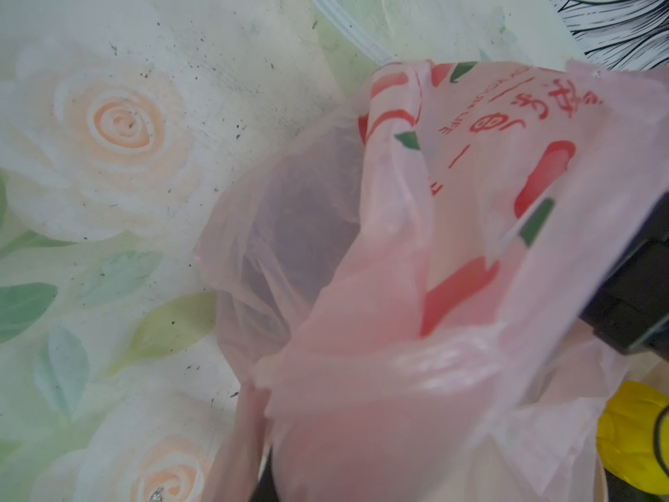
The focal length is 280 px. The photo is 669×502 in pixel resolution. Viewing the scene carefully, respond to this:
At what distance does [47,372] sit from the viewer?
0.117 metres

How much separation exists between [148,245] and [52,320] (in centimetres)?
5.1

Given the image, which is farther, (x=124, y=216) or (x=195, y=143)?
(x=195, y=143)

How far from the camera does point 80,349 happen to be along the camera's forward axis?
0.404ft

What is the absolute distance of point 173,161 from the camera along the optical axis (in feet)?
0.490

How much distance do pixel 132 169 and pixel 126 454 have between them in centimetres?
13.4

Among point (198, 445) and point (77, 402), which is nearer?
point (77, 402)

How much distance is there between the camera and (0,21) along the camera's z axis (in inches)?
4.55

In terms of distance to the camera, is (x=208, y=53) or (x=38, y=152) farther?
(x=208, y=53)

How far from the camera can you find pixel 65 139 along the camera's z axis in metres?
0.125

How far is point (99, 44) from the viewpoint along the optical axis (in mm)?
136

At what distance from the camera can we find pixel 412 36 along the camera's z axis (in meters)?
0.260

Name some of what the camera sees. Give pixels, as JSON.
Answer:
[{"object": "plastic bag", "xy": [435, 283]}]

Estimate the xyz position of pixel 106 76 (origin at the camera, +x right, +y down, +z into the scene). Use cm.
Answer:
(-12.2, -8.7, 13.6)

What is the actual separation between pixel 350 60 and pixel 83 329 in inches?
9.45

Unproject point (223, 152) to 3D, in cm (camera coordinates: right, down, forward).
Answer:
(-6.8, -5.6, 16.4)

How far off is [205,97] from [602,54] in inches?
22.51

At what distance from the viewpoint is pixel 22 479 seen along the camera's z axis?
0.111 meters
